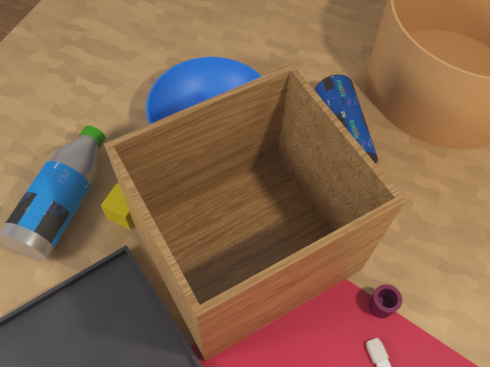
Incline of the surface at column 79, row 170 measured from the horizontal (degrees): 44
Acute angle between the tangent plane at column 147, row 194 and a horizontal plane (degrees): 90
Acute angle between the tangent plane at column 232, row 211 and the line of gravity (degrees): 90
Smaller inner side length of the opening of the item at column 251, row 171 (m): 0.171
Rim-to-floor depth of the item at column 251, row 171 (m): 0.164
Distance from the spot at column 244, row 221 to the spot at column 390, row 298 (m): 0.188
